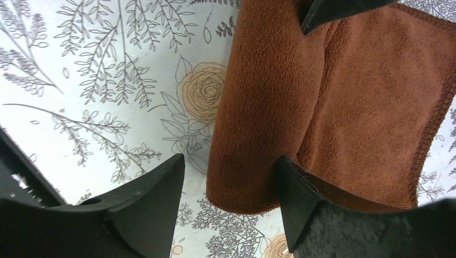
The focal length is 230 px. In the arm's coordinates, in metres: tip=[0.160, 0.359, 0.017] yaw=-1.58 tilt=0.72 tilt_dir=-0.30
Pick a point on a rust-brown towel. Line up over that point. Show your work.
Rust-brown towel: pixel (337, 95)
Going straight down, the gripper lands at: (228, 158)
Offset right in the picture ≈ 0.080 m
Offset up in the picture ≈ 0.040 m
Picture right, in the arm's axes = (cos(yaw), sin(yaw)) = (cos(-1.58), sin(-1.58)) = (-0.009, -1.000)
Picture up, in the arm's axes = (-sin(yaw), cos(yaw)) = (1.000, -0.009)
Move = offset right * picture right + offset up * picture up = 0.080 * (-0.009, -1.000) + 0.040 * (1.000, -0.009) = (0.039, -0.080) m
Goal = tip + move = (0.160, 0.359) + (0.039, -0.080) = (0.199, 0.279) m
Distance to move = sqrt(0.039^2 + (-0.080)^2) = 0.089 m
Lined up before the move (within 0.02 m)? 0.089 >= 0.02, so no
